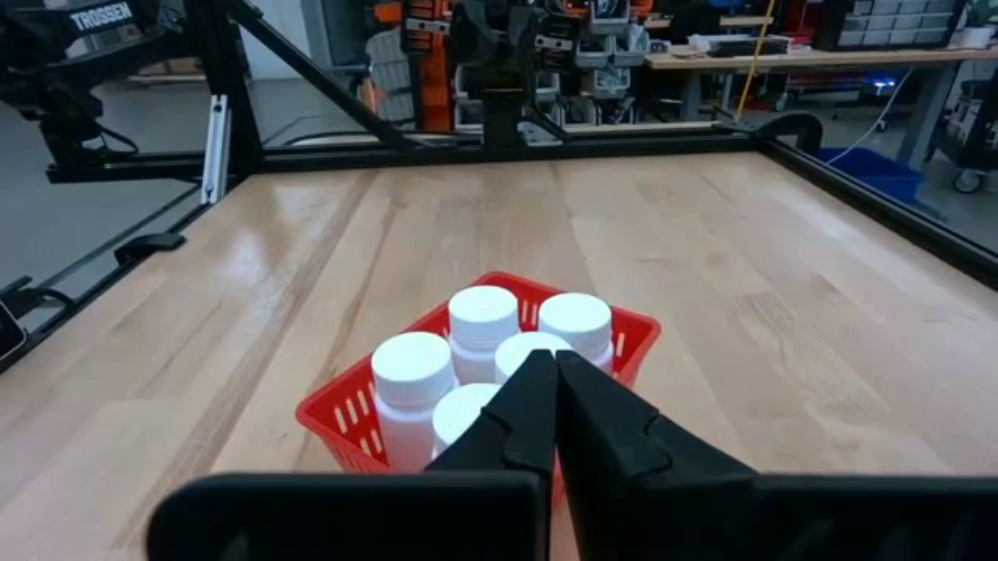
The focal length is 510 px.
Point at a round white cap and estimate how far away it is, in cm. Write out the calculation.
Position in the image: (410, 360)
Endpoints: (373, 374), (451, 362)
Size in pixels = sqrt((451 - 373)**2 + (374 - 362)**2) = 79 px
True size ~ 3.4 cm
Depth = focal length * true size / size in pixels = 510 * 3.4 / 79 = 21.9 cm
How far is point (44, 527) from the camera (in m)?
0.241
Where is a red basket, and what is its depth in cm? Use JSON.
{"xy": [334, 413], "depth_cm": 23.5}
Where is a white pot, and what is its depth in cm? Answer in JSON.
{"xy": [972, 31], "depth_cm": 219.4}
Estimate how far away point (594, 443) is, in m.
0.072
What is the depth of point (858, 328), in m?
0.354
